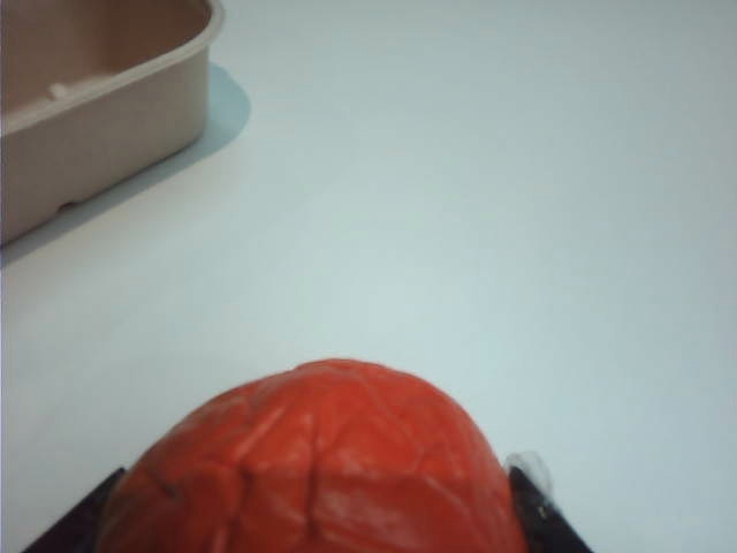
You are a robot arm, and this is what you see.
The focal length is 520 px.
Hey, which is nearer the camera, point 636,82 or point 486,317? Point 486,317 is the nearer one.
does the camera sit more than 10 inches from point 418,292 no
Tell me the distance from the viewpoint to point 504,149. 9.1 inches or so.
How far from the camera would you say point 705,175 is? Roughly 8.6 inches.
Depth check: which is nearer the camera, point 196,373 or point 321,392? That would be point 321,392.
